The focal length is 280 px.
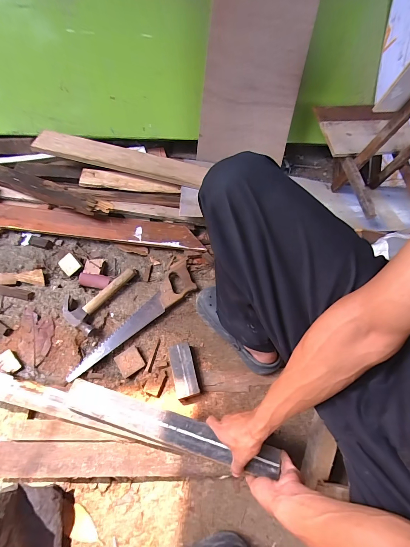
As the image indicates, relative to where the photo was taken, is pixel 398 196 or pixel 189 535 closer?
pixel 189 535

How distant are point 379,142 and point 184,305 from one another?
2.629 feet

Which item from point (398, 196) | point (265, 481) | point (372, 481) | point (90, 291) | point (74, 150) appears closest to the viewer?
point (372, 481)

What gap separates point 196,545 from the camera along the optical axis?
0.551 m

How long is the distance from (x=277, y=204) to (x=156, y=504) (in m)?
0.630

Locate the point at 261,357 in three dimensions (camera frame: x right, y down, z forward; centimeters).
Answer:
(13.5, 20.1, 67.5)

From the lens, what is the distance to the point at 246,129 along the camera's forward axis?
40.78 inches

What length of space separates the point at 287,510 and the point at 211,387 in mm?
329

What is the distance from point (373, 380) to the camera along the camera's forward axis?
358 millimetres

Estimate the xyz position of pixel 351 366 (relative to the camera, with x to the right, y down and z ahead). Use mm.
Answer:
(175, 111, 338)

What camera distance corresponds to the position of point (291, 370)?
1.256 feet

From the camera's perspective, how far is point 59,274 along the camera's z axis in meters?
0.850

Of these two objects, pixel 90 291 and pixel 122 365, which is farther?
pixel 90 291

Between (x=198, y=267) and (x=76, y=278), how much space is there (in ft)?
1.199

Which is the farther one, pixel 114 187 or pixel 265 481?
pixel 114 187

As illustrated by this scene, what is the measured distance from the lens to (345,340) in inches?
12.94

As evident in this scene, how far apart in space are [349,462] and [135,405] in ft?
1.238

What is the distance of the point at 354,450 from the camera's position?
14.06 inches

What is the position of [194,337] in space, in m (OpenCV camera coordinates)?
(-0.027, 0.174, 0.768)

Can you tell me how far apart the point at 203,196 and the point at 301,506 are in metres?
0.441

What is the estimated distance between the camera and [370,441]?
33.4cm

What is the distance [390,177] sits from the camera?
117.2 centimetres

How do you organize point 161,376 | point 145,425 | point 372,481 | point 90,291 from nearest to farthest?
1. point 372,481
2. point 145,425
3. point 161,376
4. point 90,291
